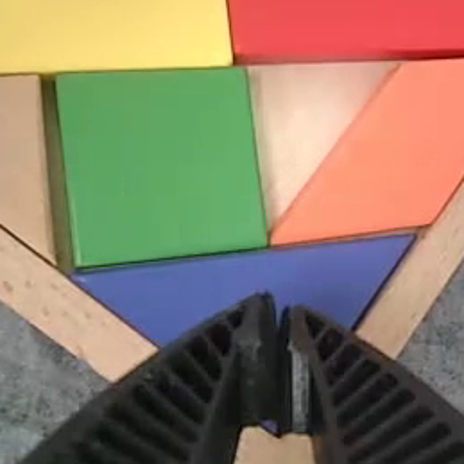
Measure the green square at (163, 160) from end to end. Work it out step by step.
True size ≈ 3.5 cm
Opposite edges: (66, 172), (254, 150)
Size in the image = sqrt((254 - 66)^2 + (172 - 150)^2) = 189 px
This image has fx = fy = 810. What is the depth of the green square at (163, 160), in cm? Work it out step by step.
Distance from the camera = focal length * true size / size in the image = 810 * 3.5 / 189 = 15.0 cm
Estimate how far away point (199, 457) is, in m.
0.095
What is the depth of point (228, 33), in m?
0.159
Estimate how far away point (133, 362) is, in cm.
14.6
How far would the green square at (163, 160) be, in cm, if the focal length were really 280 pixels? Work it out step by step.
Distance from the camera = focal length * true size / size in the image = 280 * 3.5 / 189 = 5.2 cm
